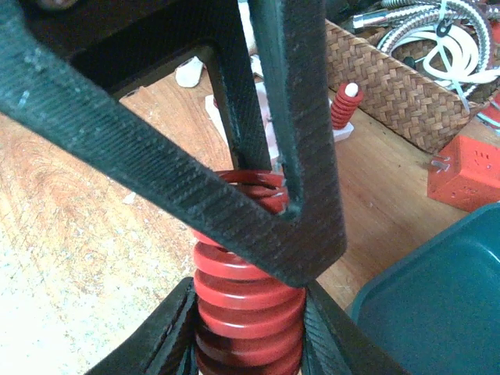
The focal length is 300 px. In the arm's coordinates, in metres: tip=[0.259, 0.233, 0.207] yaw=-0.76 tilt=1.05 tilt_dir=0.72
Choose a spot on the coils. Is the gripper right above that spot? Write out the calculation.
Coils: at (246, 305)
Where the gripper would land: (250, 290)
Gap right in the picture ≈ -0.004 m
Gap up in the picture ≈ -0.009 m
Picture right, in the arm's axes = (cos(yaw), sin(yaw)) = (cos(-0.76), sin(-0.76)) = (0.725, -0.689)
Picture up, in the arm's axes = (-sin(yaw), cos(yaw)) = (0.689, 0.725)
Move = gap right · picture right + gap up · picture up = -0.004 · (0.725, -0.689) + (-0.009) · (0.689, 0.725) = (-0.009, -0.004) m
New position = tip + move = (0.259, 0.233) + (-0.009, -0.004) = (0.250, 0.229) m
Distance to move = √((-0.009)² + (-0.004)²) = 0.010 m
Lined up (within 0.02 m)? 0.010 < 0.02, so yes
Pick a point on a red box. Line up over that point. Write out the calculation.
Red box: at (469, 168)
Where the gripper would land: (250, 290)
Gap right in the picture ≈ 0.253 m
Gap up in the picture ≈ 0.169 m
Picture right, in the arm's axes = (cos(yaw), sin(yaw)) = (cos(-0.76), sin(-0.76)) = (0.725, -0.689)
Picture up, in the arm's axes = (-sin(yaw), cos(yaw)) = (0.689, 0.725)
Move = gap right · picture right + gap up · picture up = 0.253 · (0.725, -0.689) + 0.169 · (0.689, 0.725) = (0.300, -0.052) m
New position = tip + move = (0.259, 0.233) + (0.300, -0.052) = (0.559, 0.181) m
Distance to move = √(0.300² + (-0.052)²) = 0.304 m
Lined up to begin with (within 0.02 m)? 0.304 ≥ 0.02, so no
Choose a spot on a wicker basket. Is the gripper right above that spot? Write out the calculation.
Wicker basket: at (406, 86)
Where the gripper would land: (250, 290)
Gap right in the picture ≈ 0.204 m
Gap up in the picture ≈ 0.274 m
Picture right, in the arm's axes = (cos(yaw), sin(yaw)) = (cos(-0.76), sin(-0.76)) = (0.725, -0.689)
Picture up, in the arm's axes = (-sin(yaw), cos(yaw)) = (0.689, 0.725)
Move = gap right · picture right + gap up · picture up = 0.204 · (0.725, -0.689) + 0.274 · (0.689, 0.725) = (0.337, 0.058) m
New position = tip + move = (0.259, 0.233) + (0.337, 0.058) = (0.596, 0.291) m
Distance to move = √(0.337² + 0.058²) = 0.342 m
Lined up (within 0.02 m)? 0.342 ≥ 0.02, so no
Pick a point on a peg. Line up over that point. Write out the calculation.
Peg: at (351, 90)
Where the gripper would land: (250, 290)
Gap right in the picture ≈ 0.131 m
Gap up in the picture ≈ 0.254 m
Picture right, in the arm's axes = (cos(yaw), sin(yaw)) = (cos(-0.76), sin(-0.76)) = (0.725, -0.689)
Picture up, in the arm's axes = (-sin(yaw), cos(yaw)) = (0.689, 0.725)
Move = gap right · picture right + gap up · picture up = 0.131 · (0.725, -0.689) + 0.254 · (0.689, 0.725) = (0.270, 0.094) m
New position = tip + move = (0.259, 0.233) + (0.270, 0.094) = (0.529, 0.327) m
Distance to move = √(0.270² + 0.094²) = 0.286 m
Lined up to begin with (within 0.02 m)? 0.286 ≥ 0.02, so no
